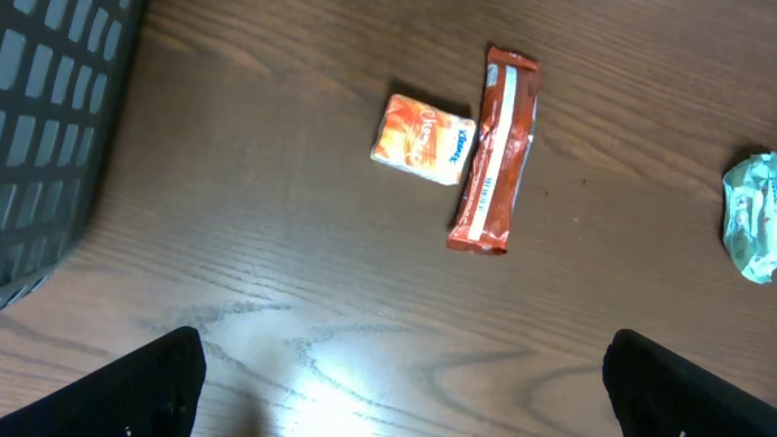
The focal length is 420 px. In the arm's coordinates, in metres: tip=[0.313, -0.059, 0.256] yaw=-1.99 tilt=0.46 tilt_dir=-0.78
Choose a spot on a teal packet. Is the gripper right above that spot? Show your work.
Teal packet: at (758, 220)
Going straight down, the gripper lands at: (345, 234)
Error right in the picture ≈ 0.372 m
Error up in the picture ≈ 0.016 m
Picture right, in the arm's axes = (cos(yaw), sin(yaw)) = (cos(-1.99), sin(-1.99)) = (-0.407, -0.913)
Picture up, in the arm's axes = (-sin(yaw), cos(yaw)) = (0.913, -0.407)
Move = error right × picture right + error up × picture up = 0.372 × (-0.407, -0.913) + 0.016 × (0.913, -0.407) = (-0.137, -0.346) m
Goal = tip + move = (0.313, -0.059) + (-0.137, -0.346) = (0.176, -0.405) m
Length of the move = √((-0.137)² + (-0.346)²) = 0.372 m
Lined up (within 0.02 m)? 0.372 ≥ 0.02, so no
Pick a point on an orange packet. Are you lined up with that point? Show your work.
Orange packet: at (480, 230)
Going straight down, the gripper lands at: (345, 234)
Error right in the picture ≈ 0.109 m
Error up in the picture ≈ 0.006 m
Picture right, in the arm's axes = (cos(yaw), sin(yaw)) = (cos(-1.99), sin(-1.99)) = (-0.407, -0.913)
Picture up, in the arm's axes = (-sin(yaw), cos(yaw)) = (0.913, -0.407)
Move = error right × picture right + error up × picture up = 0.109 × (-0.407, -0.913) + 0.006 × (0.913, -0.407) = (-0.039, -0.102) m
Goal = tip + move = (0.313, -0.059) + (-0.039, -0.102) = (0.274, -0.161) m
Length of the move = √((-0.039)² + (-0.102)²) = 0.109 m
Lined up (within 0.02 m)? 0.109 ≥ 0.02, so no
